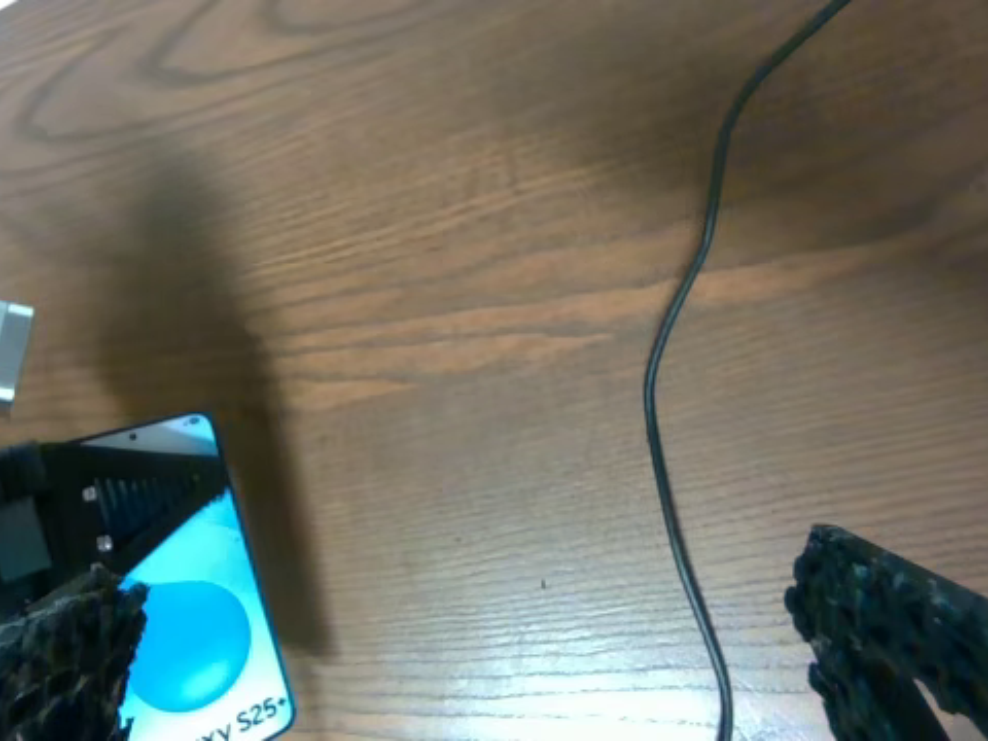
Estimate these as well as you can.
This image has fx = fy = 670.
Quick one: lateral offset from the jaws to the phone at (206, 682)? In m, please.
left by 0.102
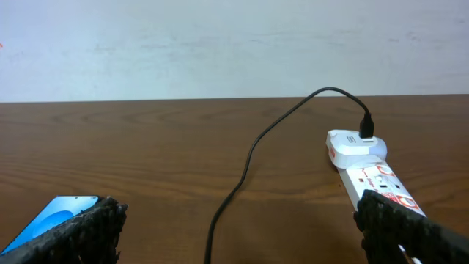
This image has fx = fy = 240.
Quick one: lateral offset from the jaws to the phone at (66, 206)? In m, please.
left by 0.230
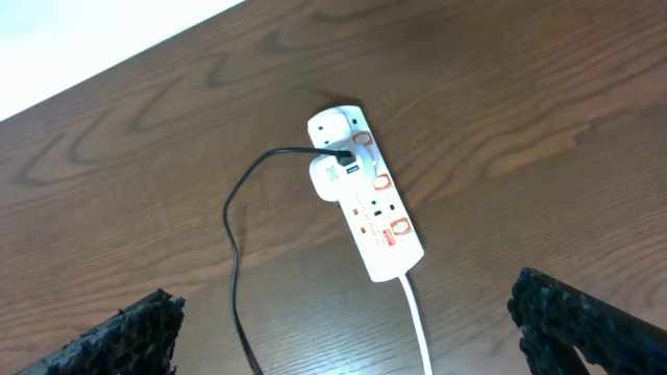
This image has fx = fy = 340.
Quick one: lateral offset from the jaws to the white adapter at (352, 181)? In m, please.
right by 0.022
